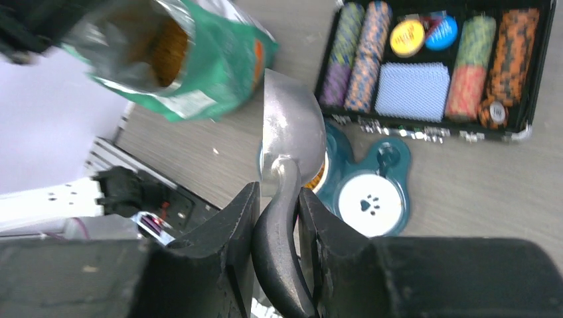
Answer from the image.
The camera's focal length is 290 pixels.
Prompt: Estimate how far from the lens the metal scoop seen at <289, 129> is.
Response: 0.166 m

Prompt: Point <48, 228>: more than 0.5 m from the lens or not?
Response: yes

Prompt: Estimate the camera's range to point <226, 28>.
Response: 0.336 m

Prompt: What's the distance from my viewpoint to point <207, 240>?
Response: 0.079 m

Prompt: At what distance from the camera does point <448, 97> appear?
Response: 0.402 m

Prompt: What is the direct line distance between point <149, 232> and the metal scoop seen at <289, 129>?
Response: 0.606 m

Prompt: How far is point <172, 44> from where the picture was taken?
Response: 0.411 m

